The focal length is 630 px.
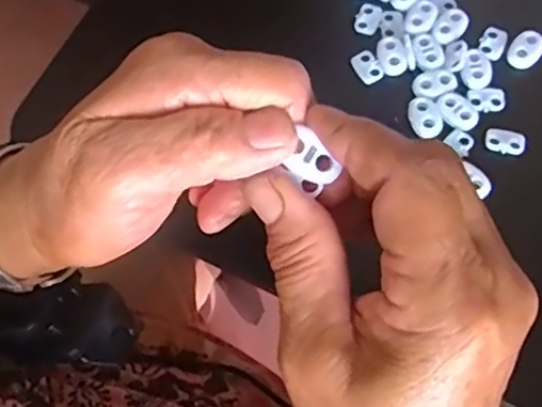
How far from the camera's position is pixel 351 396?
6.86 inches

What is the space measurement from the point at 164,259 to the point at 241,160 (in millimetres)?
444

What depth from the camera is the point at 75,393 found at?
275 mm

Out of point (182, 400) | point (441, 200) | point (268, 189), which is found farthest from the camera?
point (182, 400)

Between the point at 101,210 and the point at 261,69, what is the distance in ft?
0.208

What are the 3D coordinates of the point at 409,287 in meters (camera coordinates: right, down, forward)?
(0.036, 0.022, 0.164)

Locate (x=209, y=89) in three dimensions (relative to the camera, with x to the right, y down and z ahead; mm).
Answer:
(-18, -34, 188)

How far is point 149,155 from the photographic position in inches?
7.07

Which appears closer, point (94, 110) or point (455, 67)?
point (94, 110)

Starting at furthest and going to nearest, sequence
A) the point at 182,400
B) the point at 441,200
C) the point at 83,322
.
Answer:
1. the point at 182,400
2. the point at 83,322
3. the point at 441,200

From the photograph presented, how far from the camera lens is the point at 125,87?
18.6 cm

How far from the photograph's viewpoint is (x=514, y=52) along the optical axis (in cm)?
32.8

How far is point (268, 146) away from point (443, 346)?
75 millimetres

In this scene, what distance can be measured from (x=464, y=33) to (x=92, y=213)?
0.236 meters

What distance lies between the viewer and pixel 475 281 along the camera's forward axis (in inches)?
6.42

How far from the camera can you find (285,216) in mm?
191

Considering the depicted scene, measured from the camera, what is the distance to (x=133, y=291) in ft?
1.999

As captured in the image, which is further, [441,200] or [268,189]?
[268,189]

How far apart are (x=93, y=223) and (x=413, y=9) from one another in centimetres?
23.2

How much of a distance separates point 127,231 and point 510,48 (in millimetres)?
236

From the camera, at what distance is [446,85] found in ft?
1.065

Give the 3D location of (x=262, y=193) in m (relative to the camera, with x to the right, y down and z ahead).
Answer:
(-0.002, -0.003, 0.194)

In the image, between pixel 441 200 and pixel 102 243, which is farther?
pixel 102 243
